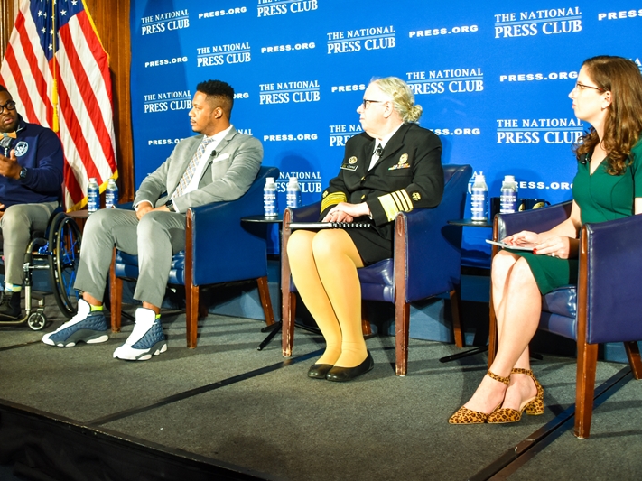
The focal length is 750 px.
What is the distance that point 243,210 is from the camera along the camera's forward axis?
360cm

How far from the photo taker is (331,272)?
2896mm

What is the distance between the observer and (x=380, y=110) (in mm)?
3131

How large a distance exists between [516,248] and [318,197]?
1807 millimetres

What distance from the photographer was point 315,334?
12.0ft

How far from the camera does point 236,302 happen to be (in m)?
4.19

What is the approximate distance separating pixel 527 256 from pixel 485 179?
1227mm

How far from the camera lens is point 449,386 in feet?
9.08

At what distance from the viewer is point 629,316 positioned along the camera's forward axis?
2207mm

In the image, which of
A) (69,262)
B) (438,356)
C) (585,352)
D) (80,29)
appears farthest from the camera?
(80,29)

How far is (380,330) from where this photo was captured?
12.1 ft

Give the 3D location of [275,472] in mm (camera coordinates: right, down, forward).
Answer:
(-118, 608, 1965)

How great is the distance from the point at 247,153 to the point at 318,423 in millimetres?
1660

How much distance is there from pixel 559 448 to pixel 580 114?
1061mm

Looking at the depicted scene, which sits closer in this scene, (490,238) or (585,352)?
(585,352)

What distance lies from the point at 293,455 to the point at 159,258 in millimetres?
1513

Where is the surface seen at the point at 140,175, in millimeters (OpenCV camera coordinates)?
(-1164, -419, 4820)

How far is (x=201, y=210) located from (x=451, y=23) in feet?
4.79

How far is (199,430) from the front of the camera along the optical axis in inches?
90.4

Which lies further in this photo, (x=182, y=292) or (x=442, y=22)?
(x=182, y=292)

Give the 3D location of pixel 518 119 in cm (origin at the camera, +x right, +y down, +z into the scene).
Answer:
(89, -54, 339)

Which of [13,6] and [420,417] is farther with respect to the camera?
[13,6]

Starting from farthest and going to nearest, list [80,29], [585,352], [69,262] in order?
1. [80,29]
2. [69,262]
3. [585,352]
